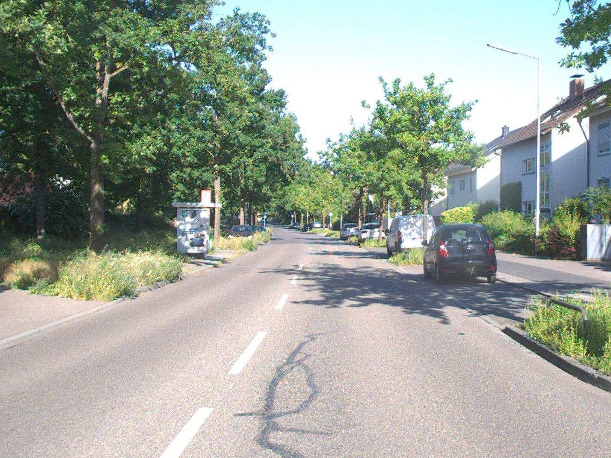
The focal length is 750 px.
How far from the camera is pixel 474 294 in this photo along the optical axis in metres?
16.6

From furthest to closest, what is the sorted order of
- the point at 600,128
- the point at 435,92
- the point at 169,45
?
1. the point at 600,128
2. the point at 435,92
3. the point at 169,45

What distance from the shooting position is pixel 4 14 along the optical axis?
412 inches

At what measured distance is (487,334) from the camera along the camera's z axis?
10.6 m

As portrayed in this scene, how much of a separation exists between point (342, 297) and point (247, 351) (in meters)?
7.03

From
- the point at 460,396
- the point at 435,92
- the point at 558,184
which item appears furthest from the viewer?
the point at 558,184

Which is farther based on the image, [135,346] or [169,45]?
[169,45]

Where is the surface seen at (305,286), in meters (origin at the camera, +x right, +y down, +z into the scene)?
(0.00, 1.34, 18.60)

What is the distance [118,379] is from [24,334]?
4.09 meters

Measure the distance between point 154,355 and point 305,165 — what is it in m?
61.2

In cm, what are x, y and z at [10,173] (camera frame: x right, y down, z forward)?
(-1633, -293, 4338)

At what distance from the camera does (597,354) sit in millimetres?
8270

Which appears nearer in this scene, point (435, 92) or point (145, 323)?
point (145, 323)

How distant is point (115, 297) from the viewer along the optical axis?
1605cm

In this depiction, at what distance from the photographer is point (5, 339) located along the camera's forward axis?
10.7 meters

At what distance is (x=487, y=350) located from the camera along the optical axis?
918 centimetres

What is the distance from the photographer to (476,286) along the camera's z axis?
18.4 meters

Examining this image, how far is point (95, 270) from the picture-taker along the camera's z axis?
681 inches

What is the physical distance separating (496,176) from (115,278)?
181 ft

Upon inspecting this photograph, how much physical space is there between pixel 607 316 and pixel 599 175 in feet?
108

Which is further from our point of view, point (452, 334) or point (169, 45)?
point (169, 45)

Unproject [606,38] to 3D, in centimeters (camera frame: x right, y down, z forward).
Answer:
(378, -229, 920)

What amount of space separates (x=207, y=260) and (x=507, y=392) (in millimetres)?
26011
